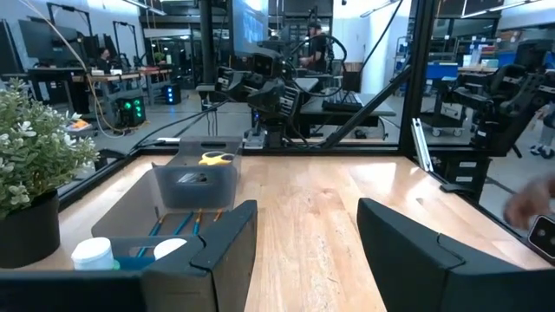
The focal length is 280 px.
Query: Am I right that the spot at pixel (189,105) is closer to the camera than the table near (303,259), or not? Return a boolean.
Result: false
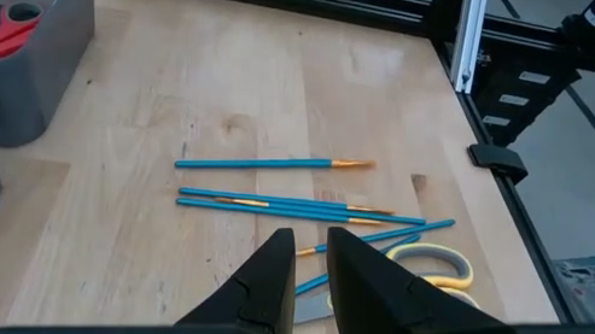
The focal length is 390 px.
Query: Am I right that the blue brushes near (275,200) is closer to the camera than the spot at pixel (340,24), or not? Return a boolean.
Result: true
